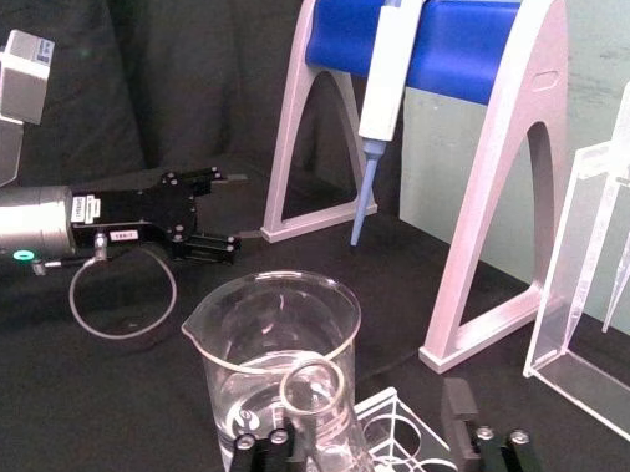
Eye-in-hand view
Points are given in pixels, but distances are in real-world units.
Between pixel <67, 279> and pixel <579, 371>, the distance is 20 inches.
The segment joining pixel <260, 184> and pixel <446, 181> has a length of 16 inches.
Between pixel <446, 181> and pixel <67, 279>, the one more in the foreground is pixel <67, 279>.
In the real scene, pixel <374, 108> and pixel <328, 295> are separated by 7 inches, point to point.
